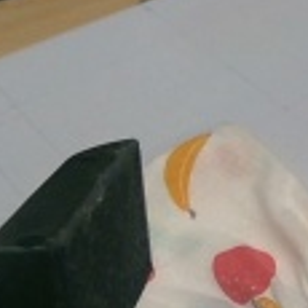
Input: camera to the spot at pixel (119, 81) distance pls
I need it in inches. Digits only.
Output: 14.8
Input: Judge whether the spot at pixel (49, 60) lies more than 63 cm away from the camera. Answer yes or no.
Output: No.
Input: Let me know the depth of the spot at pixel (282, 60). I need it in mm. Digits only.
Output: 377
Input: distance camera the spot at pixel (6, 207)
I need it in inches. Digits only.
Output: 12.2
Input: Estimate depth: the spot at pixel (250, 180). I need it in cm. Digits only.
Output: 27.9
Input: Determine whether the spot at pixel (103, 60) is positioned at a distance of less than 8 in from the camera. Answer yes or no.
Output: No.
